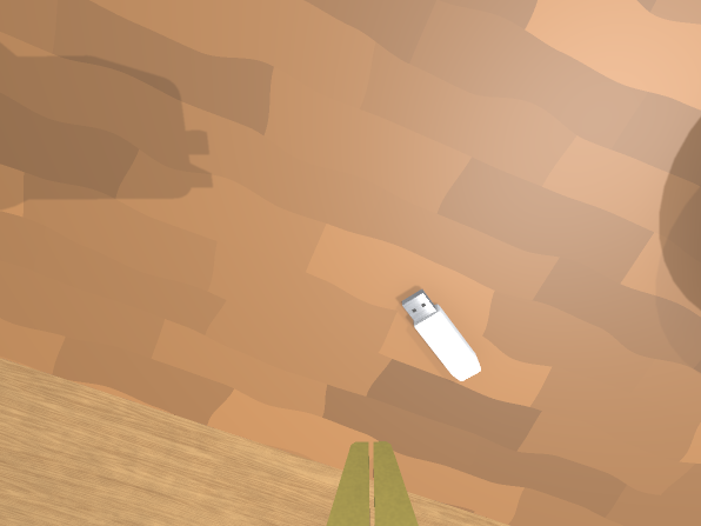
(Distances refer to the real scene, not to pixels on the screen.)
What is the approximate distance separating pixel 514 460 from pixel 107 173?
26.0 centimetres

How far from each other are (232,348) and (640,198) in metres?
0.21

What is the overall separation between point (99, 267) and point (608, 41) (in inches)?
9.81

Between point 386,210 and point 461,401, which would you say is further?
point 461,401

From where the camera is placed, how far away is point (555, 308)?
0.873ft

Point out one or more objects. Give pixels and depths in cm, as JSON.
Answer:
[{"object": "plug", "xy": [441, 335], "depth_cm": 26.5}]

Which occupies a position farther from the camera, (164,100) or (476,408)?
(476,408)

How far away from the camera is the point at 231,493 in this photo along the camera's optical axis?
53.42 inches

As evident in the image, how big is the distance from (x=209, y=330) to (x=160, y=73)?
0.12 metres

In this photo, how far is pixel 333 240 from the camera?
0.841ft

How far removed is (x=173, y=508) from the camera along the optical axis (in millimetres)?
1387

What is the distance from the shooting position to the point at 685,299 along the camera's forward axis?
10.27 inches

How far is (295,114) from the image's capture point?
233 mm

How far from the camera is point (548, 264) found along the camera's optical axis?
10.09 inches

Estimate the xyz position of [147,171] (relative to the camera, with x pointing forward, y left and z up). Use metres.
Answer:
(0.247, 0.091, 0.041)

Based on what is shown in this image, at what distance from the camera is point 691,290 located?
0.26 m

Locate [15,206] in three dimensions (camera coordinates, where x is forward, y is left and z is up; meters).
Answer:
(0.257, 0.156, 0.026)

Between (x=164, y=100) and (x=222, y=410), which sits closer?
(x=164, y=100)
